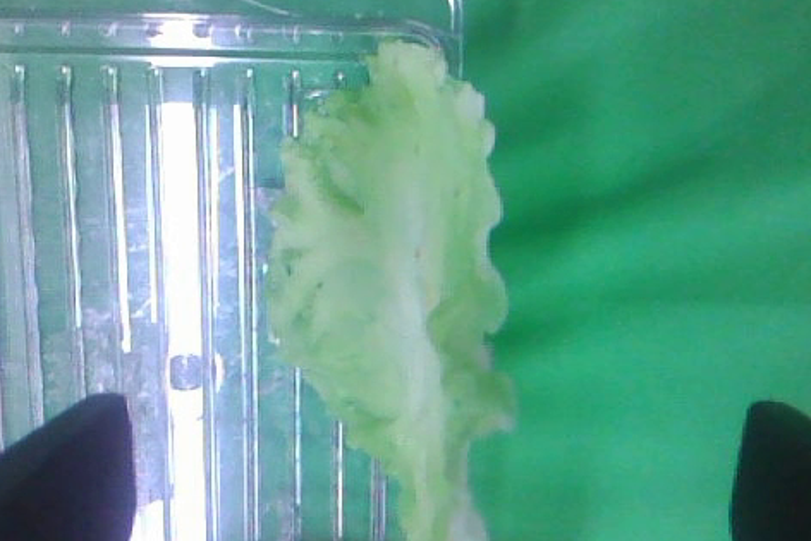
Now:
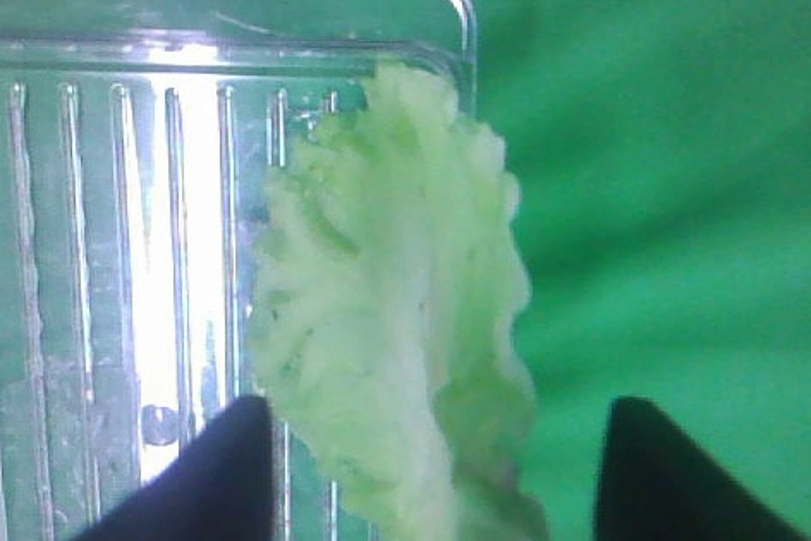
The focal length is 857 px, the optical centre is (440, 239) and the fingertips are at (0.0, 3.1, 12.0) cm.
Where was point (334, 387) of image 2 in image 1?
[340, 334]
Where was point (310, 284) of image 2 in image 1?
[320, 242]
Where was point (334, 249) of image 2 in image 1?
[341, 210]
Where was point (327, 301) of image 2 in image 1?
[335, 257]
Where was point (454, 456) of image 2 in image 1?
[443, 366]
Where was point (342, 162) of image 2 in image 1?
[349, 131]
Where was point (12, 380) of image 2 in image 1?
[55, 331]
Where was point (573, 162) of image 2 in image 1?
[551, 135]
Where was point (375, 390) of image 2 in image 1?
[377, 334]
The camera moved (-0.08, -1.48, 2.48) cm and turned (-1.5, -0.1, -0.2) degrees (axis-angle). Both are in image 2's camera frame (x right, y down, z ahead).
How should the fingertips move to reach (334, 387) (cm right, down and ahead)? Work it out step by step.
Same point in image 1: (340, 334)
Lens distortion: small
With the camera's turn undone = (340, 334) rotated by (1.5, 0.1, 0.2) degrees = (341, 311)
Parallax in y = 311 − 387 = -76 px
Pixels from centre = 311 − 239 = 72 px
Depth = (focal length × move down − pixels from centre × move ahead) ÷ parallax = (857 × (-1.48) − 72 × 2.48) ÷ (-76) = (-1268.36 − 178.56) ÷ (-76) = -1446.92 ÷ (-76) = 19.0 cm
Right of the camera = (x − centre x) × depth ÷ focal length = (334 − 440) × 19.0 ÷ 857 = -2.4 cm
Down from the camera = (y − centre y) × depth ÷ focal length = (387 − 239) × 19.0 ÷ 857 = 3.3 cm
Offset = (right, down, depth) − fingertips = (-2.4, 3.3, 19.0) − (0.0, 3.1, 12.0) = (-2.4, 0.2, 7.0) cm
Would closing now pinch that exact spot? no
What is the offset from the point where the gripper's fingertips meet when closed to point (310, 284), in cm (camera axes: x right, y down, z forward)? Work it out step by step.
Same point in image 1: (320, 242)
Lens distortion: small
With the camera's turn undone = (320, 242) rotated by (1.5, 0.1, 0.2) degrees = (322, 219)
Parallax in y = 219 − 284 = -65 px
Pixels from centre = 219 − 239 = -20 px
Depth = (focal length × move down − pixels from centre × move ahead) ÷ parallax = (857 × (-1.48) − (-20) × 2.48) ÷ (-65) = (-1268.36 − (-49.6)) ÷ (-65) = -1218.76 ÷ (-65) = 18.8 cm
Right of the camera = (x − centre x) × depth ÷ focal length = (310 − 440) × 18.8 ÷ 857 = -2.9 cm
Down from the camera = (y − centre y) × depth ÷ focal length = (284 − 239) × 18.8 ÷ 857 = 1.0 cm
Offset = (right, down, depth) − fingertips = (-2.9, 1.0, 18.8) − (0.0, 3.1, 12.0) = (-2.9, -2.1, 6.8) cm
Would closing now pinch that exact spot? no
